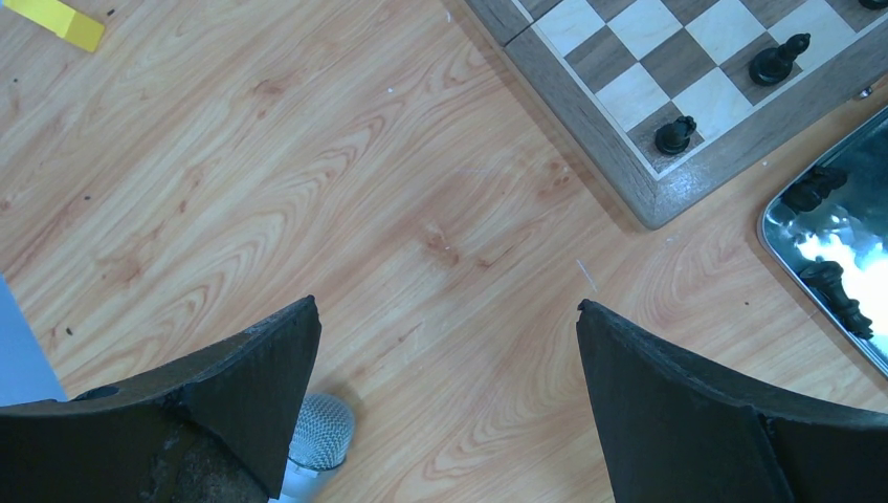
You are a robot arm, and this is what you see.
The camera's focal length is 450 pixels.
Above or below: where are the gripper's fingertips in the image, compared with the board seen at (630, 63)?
below
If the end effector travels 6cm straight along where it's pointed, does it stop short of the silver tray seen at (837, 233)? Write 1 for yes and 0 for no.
1
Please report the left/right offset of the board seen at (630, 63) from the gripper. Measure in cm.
right: 10.5
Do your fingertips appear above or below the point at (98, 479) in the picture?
above
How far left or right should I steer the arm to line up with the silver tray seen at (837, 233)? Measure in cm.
right: 21.9
